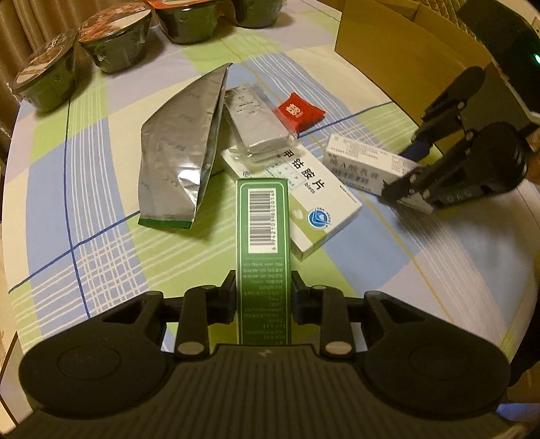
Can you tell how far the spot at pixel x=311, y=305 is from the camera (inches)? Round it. 4 inches
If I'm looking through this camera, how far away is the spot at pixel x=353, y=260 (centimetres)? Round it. 21 centimetres
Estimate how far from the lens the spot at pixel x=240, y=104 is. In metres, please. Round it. 0.25 metres
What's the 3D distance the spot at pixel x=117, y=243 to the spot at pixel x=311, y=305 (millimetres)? 190 millimetres
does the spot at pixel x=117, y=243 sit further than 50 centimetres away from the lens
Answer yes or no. No
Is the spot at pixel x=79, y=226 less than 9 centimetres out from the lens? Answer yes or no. No
